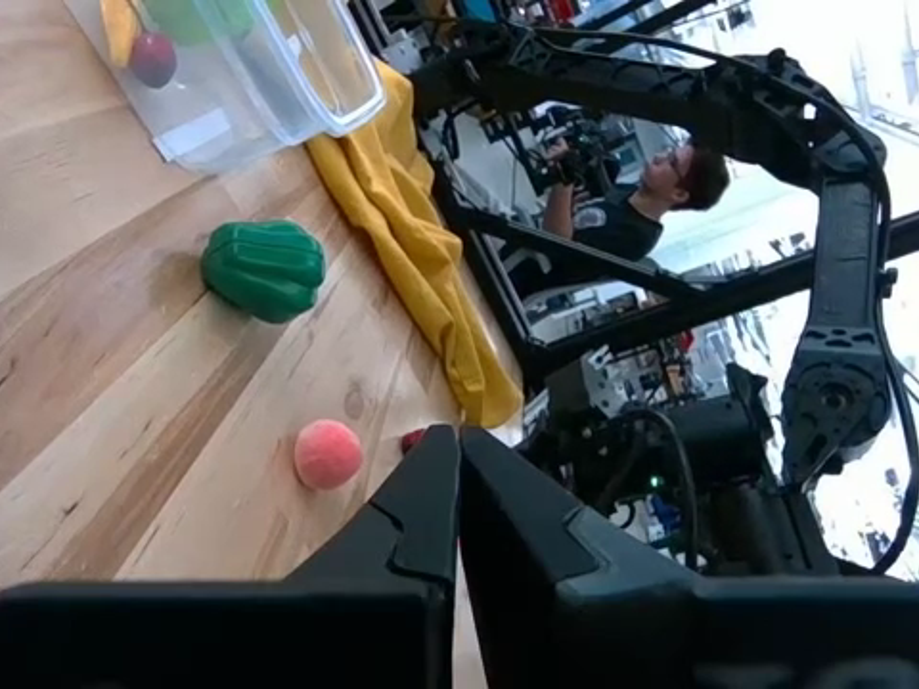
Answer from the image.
Query: I'm trying to tell which is farther from the camera, the yellow cloth or the red ball at (x=326, y=448).
Result: yellow cloth
Query: Before I do anything, I need to know how wide the red ball at (x=326, y=448) is. In metres, please. Leave out the unit.
Result: 0.032
